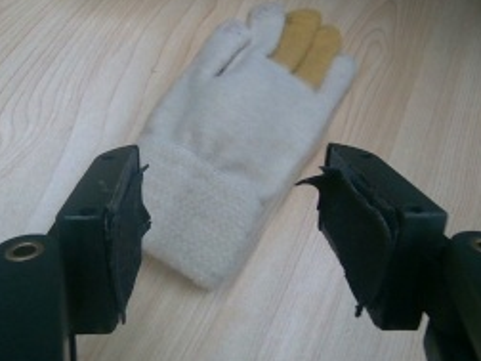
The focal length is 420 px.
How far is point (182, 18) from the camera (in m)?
0.28
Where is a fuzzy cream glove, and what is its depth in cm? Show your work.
Location: (235, 127)
Opposite edges: (168, 92), (296, 172)
Size in pixels = sqrt((296 - 168)^2 + (172 - 92)^2) = 151 px
Real size: about 8.6 cm
Distance from the camera = focal length * real size / size in pixels = 420 * 8.6 / 151 = 23.9 cm
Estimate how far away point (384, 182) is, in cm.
8.8
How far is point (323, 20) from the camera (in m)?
0.30
